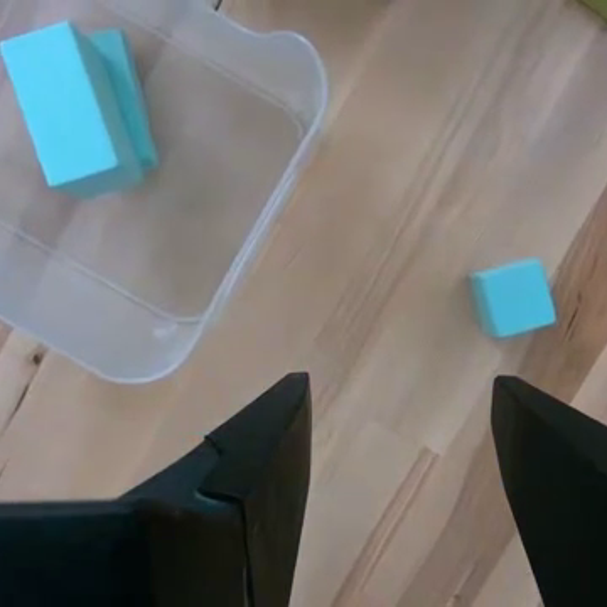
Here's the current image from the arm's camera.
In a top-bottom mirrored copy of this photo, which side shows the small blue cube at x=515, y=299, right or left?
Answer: right
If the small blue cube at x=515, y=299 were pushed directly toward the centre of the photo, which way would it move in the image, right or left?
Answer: left
